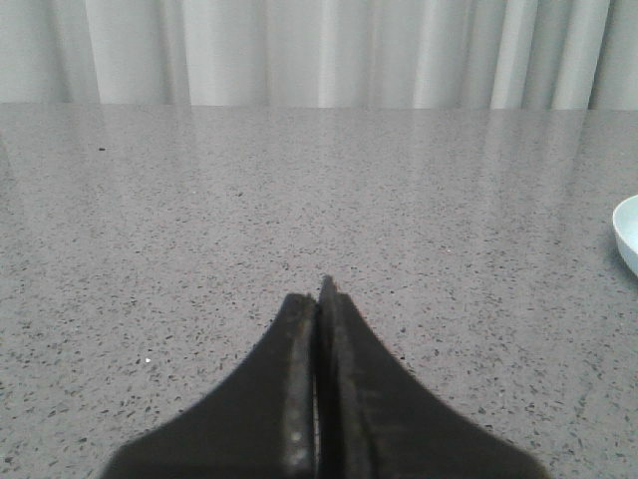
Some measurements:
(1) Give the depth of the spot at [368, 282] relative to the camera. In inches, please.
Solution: Approximately 10.9 inches
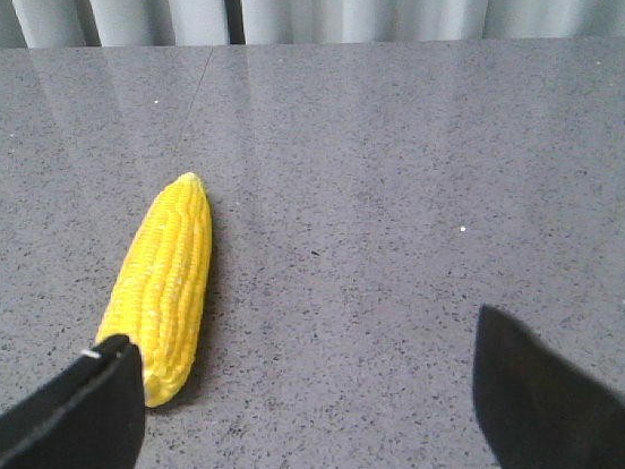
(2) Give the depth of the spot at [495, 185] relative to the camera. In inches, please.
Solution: Approximately 17.0 inches
